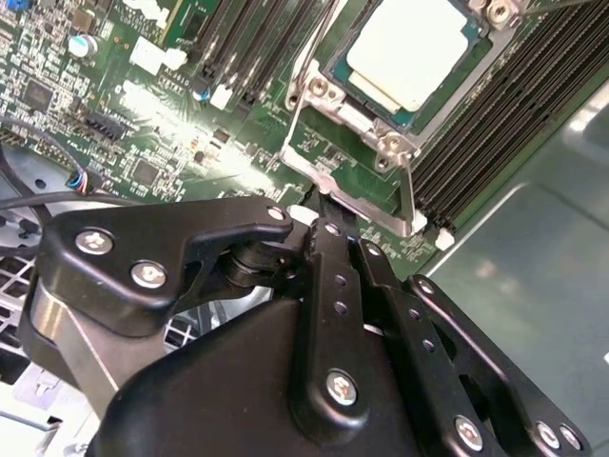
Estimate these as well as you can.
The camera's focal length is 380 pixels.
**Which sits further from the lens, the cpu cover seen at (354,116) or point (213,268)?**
the cpu cover seen at (354,116)

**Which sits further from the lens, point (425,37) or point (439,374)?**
point (425,37)

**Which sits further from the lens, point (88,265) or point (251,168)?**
point (251,168)

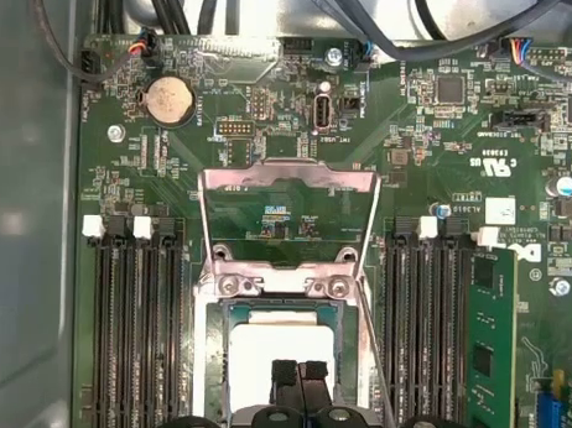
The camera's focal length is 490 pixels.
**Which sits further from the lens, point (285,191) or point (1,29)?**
point (285,191)

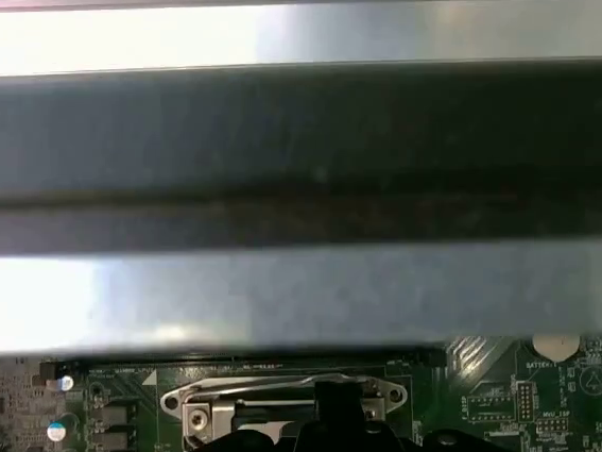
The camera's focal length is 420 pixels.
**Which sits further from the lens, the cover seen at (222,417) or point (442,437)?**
the cover seen at (222,417)

